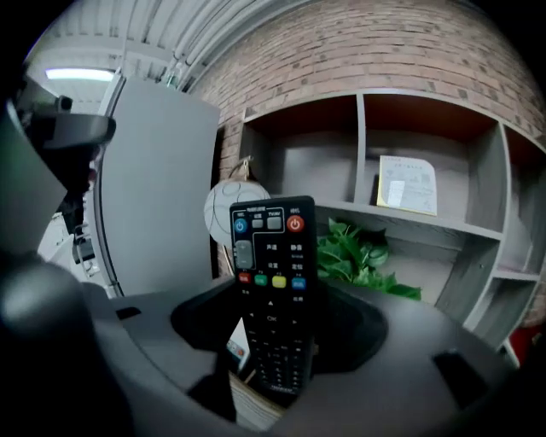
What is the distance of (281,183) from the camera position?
0.431m

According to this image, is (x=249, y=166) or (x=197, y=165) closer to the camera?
(x=249, y=166)

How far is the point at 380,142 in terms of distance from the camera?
0.248 metres

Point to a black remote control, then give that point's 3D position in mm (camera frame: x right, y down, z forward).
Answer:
(271,290), at (-4, 48, 75)

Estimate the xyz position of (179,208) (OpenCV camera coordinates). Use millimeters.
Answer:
(-451, -32, 504)

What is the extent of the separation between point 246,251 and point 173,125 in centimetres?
67.0

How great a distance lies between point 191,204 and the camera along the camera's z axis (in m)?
0.549

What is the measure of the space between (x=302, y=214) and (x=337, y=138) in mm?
354

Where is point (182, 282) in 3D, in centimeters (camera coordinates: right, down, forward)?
(-50.9, 36.2, 54.9)

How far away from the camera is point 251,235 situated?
0.254 feet

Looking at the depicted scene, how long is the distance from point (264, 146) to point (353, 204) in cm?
35.7

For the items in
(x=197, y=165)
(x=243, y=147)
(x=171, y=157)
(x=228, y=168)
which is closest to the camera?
(x=243, y=147)

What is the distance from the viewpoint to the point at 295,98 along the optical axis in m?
0.374

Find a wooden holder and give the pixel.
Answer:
(250,408)

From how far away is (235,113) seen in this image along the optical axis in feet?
1.897

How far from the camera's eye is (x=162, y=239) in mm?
454

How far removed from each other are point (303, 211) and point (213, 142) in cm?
71.4

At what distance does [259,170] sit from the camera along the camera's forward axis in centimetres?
42.0

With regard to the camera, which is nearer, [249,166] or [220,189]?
[220,189]
